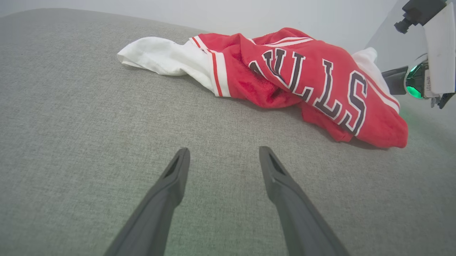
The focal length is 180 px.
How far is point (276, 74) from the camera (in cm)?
17.7
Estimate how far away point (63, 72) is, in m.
0.198
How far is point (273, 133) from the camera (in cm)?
19.0
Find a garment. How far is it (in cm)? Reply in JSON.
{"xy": [280, 69], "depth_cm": 17.5}
